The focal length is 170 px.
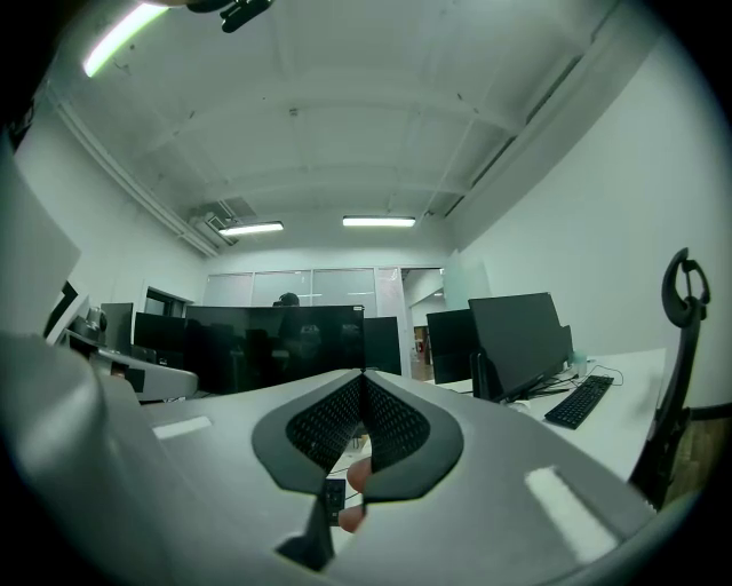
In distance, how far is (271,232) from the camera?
3.220 metres

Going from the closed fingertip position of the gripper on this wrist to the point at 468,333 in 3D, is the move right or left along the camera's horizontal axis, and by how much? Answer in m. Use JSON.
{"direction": "right", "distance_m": 0.536}

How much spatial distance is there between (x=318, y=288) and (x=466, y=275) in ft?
8.308

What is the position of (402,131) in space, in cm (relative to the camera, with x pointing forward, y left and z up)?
(180.4, -45.3, 206.6)

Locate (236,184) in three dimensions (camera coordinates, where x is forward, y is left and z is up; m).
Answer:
(2.227, 2.216, 1.712)

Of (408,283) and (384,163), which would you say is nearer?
(384,163)

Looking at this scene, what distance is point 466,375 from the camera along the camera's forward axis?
2.430ft

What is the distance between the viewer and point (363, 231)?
339.2cm

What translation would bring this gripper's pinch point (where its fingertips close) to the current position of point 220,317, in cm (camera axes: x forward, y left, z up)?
(31.3, 43.6, -4.0)

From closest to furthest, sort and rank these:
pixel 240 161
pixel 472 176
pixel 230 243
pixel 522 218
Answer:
1. pixel 522 218
2. pixel 240 161
3. pixel 472 176
4. pixel 230 243

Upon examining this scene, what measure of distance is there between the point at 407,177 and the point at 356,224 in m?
1.172

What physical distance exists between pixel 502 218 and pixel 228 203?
4788 mm

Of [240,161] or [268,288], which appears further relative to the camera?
[268,288]

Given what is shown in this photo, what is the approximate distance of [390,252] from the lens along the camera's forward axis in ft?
10.931

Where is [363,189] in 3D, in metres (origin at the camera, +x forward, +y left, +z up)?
(2.845, 0.085, 1.740)

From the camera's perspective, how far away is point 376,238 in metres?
3.382

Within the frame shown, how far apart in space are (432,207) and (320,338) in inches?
151.72

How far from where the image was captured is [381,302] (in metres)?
3.055

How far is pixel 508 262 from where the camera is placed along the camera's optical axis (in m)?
1.979

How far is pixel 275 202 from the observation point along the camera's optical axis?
290.1cm

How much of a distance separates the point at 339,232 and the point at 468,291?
258.2 centimetres

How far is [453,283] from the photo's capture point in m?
2.843

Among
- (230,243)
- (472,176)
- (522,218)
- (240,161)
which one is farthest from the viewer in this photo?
(230,243)

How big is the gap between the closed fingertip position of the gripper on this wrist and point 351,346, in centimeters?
36.0

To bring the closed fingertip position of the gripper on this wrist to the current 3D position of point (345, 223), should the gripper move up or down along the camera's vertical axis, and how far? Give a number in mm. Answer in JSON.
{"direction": "up", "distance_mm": 1051}

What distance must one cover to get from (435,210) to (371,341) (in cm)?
364.8
